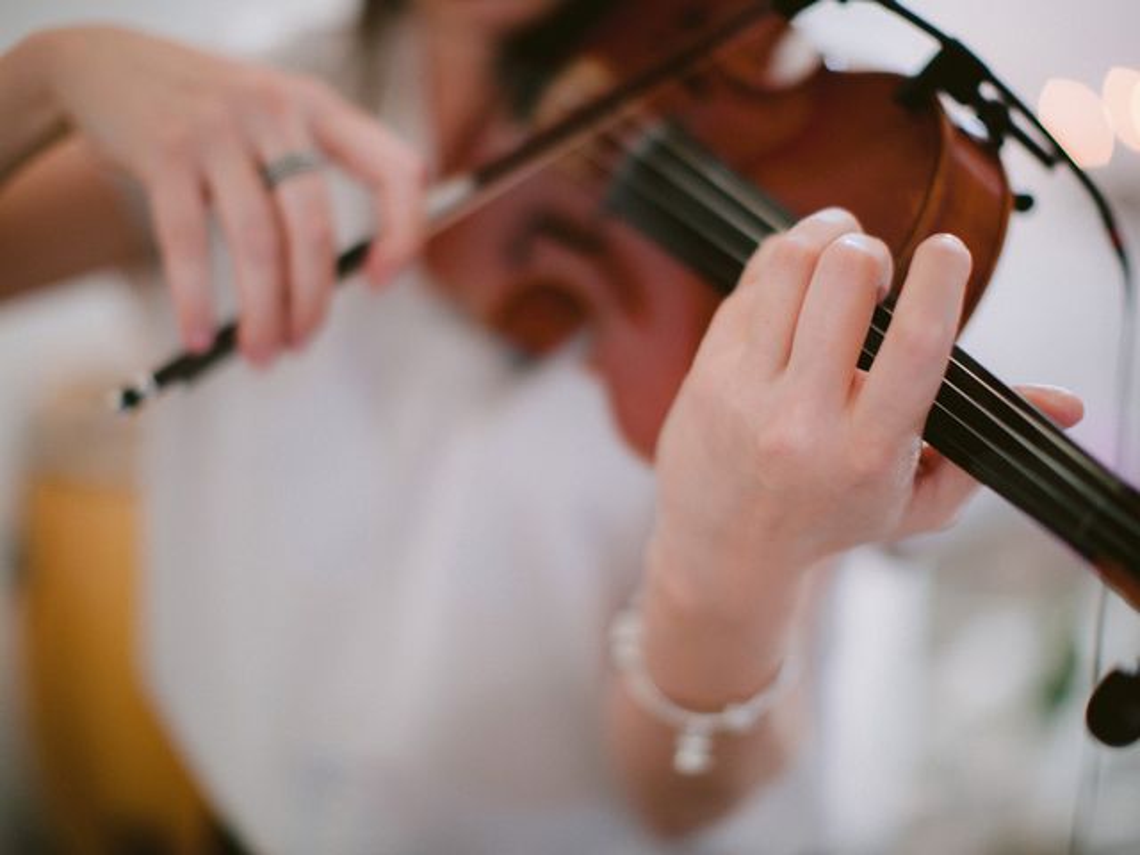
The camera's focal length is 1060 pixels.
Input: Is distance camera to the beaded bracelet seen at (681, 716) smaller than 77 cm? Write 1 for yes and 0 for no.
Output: 1
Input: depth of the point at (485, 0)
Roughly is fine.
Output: Around 46 cm.
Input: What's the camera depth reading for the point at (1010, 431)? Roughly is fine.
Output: I'd say 23 cm.
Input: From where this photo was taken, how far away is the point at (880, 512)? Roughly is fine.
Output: The point at (880, 512) sits about 23 cm away.
